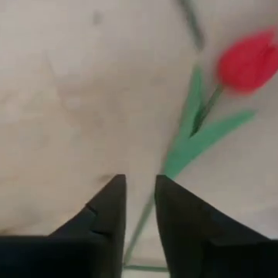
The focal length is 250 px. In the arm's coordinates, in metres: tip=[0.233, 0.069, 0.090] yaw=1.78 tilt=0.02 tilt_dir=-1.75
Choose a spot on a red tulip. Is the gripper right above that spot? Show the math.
Red tulip: pixel (247, 59)
Spot straight below the gripper: (133, 119)
Gap right in the image ≈ 0.087 m
Gap up in the image ≈ 0.048 m
Image right, in the arm's axes = (cos(yaw), sin(yaw)) = (cos(1.78), sin(1.78)) = (-0.208, 0.978)
Image up, in the arm's axes = (-sin(yaw), cos(yaw)) = (-0.978, -0.208)
Move = gap right × image right + gap up × image up = 0.087 × (-0.208, 0.978) + 0.048 × (-0.978, -0.208) = (-0.065, 0.075) m
New position = tip + move = (0.233, 0.069) + (-0.065, 0.075) = (0.168, 0.144) m
Distance to move = √((-0.065)² + 0.075²) = 0.099 m
Lined up (within 0.02 m)? 0.099 ≥ 0.02, so no
